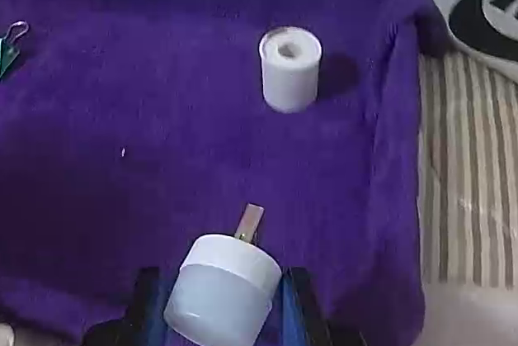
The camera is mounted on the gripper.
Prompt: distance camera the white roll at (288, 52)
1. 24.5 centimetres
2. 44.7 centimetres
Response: 1

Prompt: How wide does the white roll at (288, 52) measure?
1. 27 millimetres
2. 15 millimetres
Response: 1

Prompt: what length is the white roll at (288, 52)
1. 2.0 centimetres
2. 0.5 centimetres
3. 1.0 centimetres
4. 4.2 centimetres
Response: 4

